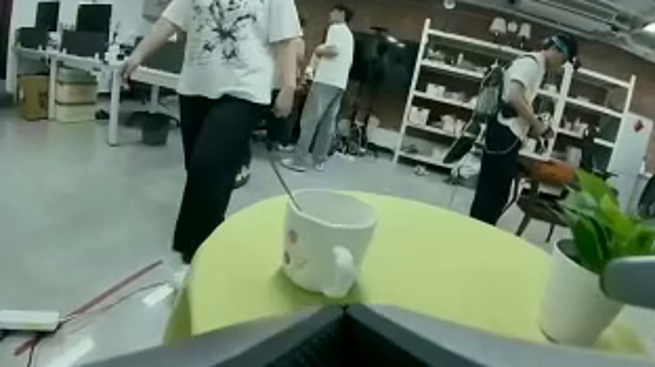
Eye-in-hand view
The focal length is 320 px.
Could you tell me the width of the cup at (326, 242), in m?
Around 0.088 m, I'd say.
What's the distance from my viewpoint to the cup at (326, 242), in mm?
The cup at (326, 242) sits about 307 mm away.
